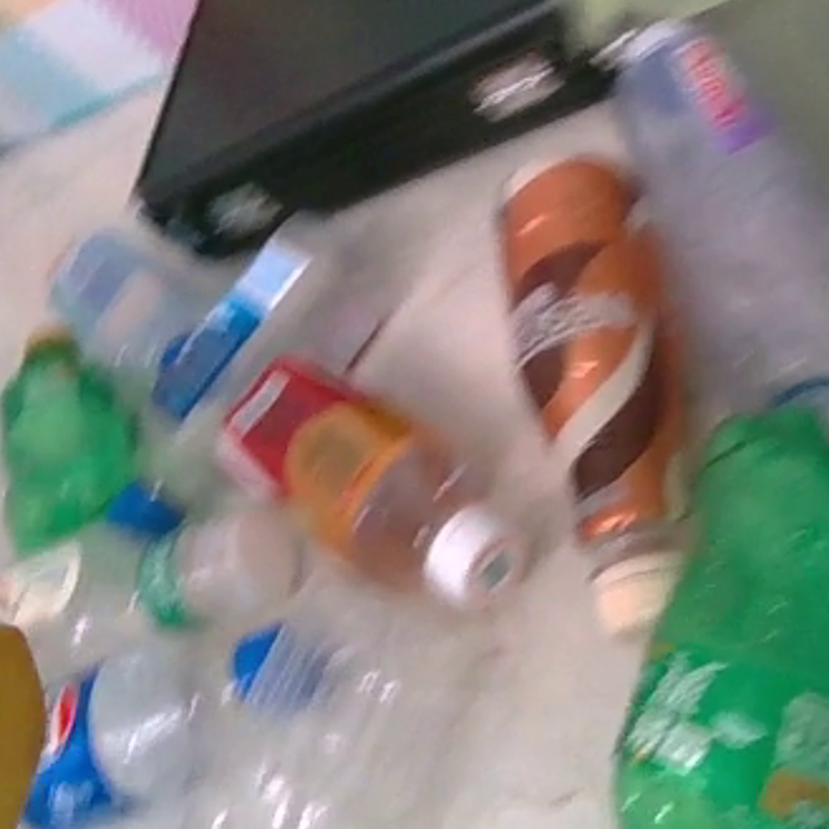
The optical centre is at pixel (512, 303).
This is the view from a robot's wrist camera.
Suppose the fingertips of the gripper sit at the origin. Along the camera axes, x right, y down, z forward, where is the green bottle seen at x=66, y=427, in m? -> (-0.217, 0.025, 0.384)
